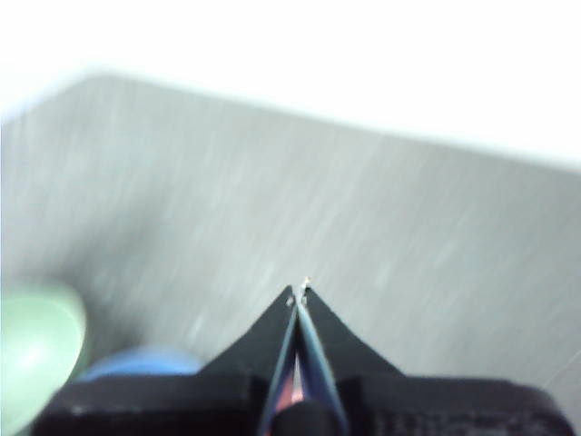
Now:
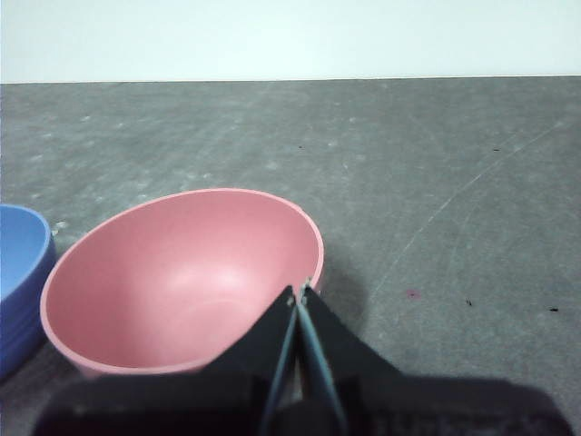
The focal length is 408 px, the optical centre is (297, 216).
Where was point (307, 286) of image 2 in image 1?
on the gripper
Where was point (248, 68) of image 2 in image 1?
[364, 108]
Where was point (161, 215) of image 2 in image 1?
hidden
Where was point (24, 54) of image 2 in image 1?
[148, 50]
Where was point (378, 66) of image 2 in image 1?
[502, 134]
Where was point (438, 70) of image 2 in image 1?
[567, 151]
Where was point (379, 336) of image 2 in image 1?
out of view
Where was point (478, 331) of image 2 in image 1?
out of view
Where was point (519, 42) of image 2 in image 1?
out of view
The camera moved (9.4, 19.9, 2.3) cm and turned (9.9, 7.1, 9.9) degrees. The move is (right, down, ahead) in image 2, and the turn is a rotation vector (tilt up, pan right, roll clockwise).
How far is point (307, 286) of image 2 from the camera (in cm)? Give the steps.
Same point in image 1: it moves with the camera, so can't triangulate
Estimated depth ≈ 12.6 cm
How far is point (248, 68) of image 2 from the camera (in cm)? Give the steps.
Same point in image 1: (364, 108)
Lens distortion: small
Without the rotation = (364, 108) rotated by (-9.9, -7.1, -9.9) degrees = (299, 176)
Disparity in y = 176 − 68 = 108 px
Pixels from centre = 176 − 216 = -40 px
Depth = (focal length × move down − pixels from centre × move ahead) ÷ disparity = (408 × 19.9 − (-40) × 2.3) ÷ 108 = (8119.2 − (-92)) ÷ 108 = 8211.2 ÷ 108 = 76.0 cm
